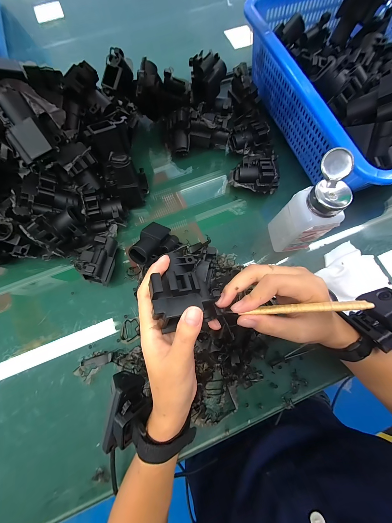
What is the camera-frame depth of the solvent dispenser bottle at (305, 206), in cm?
26.2
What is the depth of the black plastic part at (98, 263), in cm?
27.7
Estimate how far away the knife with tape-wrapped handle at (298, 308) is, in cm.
15.9
